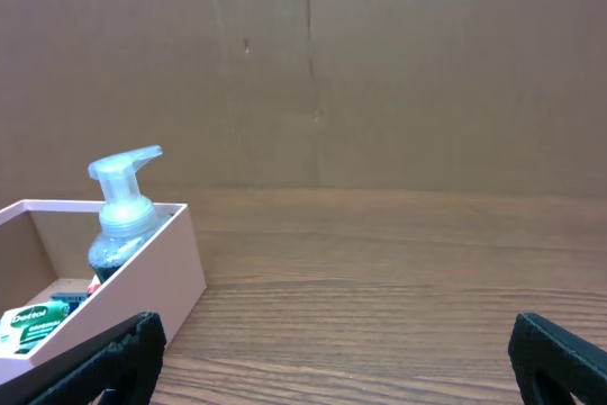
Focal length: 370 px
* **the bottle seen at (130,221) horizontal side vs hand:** left
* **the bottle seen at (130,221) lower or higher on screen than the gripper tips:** higher
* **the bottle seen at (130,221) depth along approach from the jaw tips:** 19.0 centimetres
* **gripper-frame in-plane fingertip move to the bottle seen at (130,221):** left: 16.5 centimetres; down: 6.7 centimetres
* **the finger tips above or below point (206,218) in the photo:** below
